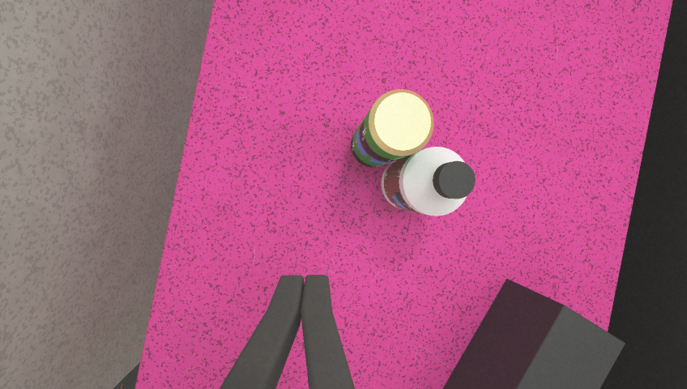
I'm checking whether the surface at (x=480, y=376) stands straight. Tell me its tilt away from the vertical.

around 0°

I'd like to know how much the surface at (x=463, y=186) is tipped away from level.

around 0°

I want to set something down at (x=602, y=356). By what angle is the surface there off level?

around 0°

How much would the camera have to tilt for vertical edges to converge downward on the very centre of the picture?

around 5°

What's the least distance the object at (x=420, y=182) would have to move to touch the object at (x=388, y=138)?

around 0.4 centimeters

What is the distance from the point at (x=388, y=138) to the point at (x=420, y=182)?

around 5.3 centimeters

